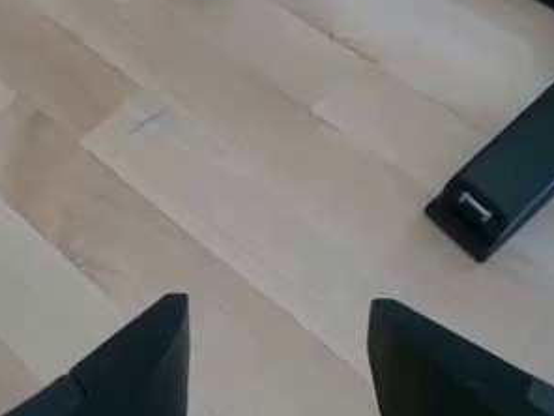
Input: Camera distance of pixel (459,283)? Roughly is fine. Say it as you would aloud.
Output: Twenty-eight centimetres
Input: Distance from camera: which is greater, pixel (292,167) or pixel (178,360)?
Output: Pixel (292,167)
Input: Pixel (29,158) is how far from the camera? Roughly is fine. Say it as you would aloud.
Output: Thirty centimetres
